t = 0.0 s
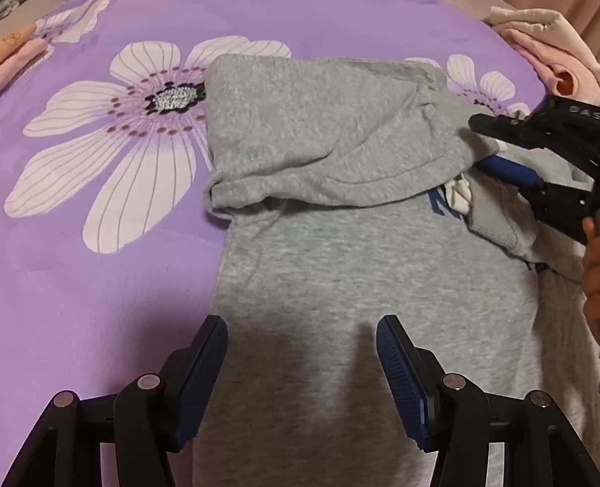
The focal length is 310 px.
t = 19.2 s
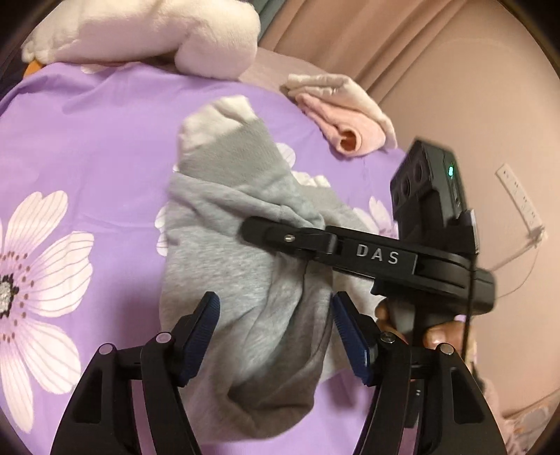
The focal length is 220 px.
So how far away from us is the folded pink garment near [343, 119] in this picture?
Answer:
377 millimeters.
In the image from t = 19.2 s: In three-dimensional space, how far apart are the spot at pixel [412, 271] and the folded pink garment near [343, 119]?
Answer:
401 millimeters.
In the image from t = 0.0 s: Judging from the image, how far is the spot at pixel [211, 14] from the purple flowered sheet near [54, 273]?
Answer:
320 millimeters.
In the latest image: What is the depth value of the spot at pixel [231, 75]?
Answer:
297 millimeters.
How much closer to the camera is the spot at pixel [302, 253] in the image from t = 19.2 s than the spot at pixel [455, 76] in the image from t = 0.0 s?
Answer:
201 millimeters.
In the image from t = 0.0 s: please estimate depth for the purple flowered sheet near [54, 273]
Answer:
120 millimeters.
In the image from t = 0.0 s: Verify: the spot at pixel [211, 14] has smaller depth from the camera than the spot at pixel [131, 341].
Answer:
No.
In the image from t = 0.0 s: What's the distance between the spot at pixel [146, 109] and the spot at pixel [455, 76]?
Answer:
364 millimeters.
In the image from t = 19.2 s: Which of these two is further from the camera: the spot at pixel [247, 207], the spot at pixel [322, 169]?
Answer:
The spot at pixel [322, 169].
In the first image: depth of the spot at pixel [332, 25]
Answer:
313 millimeters.
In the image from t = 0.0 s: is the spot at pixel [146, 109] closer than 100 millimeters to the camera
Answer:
No.
